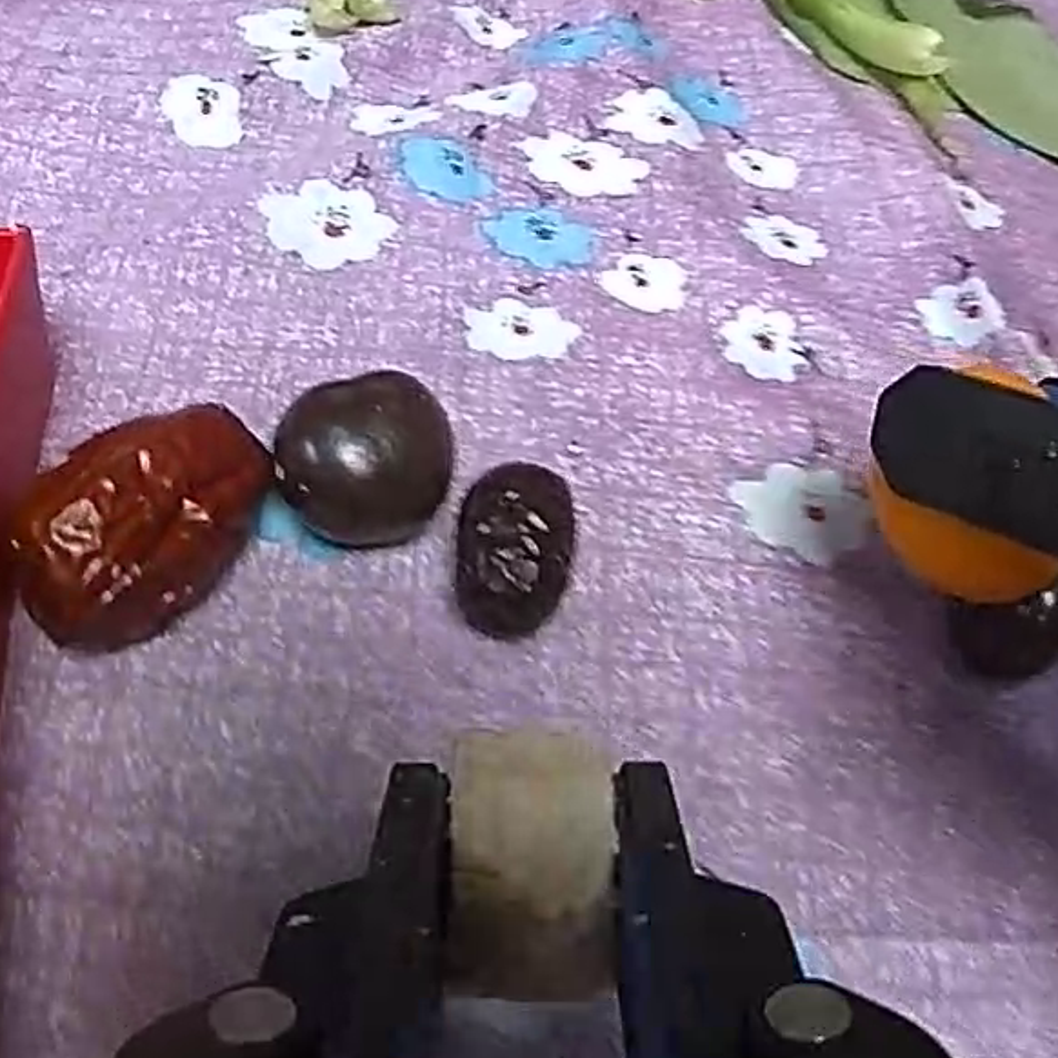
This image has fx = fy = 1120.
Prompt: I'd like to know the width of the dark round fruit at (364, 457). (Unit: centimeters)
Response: Looks like 2.7cm.

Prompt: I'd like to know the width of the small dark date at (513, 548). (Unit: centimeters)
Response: Looks like 1.8cm.

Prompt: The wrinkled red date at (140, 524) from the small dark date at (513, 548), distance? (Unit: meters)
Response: I'd say 0.054m.

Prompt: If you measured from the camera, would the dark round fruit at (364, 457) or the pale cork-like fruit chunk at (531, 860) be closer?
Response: That's the pale cork-like fruit chunk.

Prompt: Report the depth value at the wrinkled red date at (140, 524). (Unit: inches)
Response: The depth is 5.9in.

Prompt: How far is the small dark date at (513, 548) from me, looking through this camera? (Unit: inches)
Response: 6.5in or so.

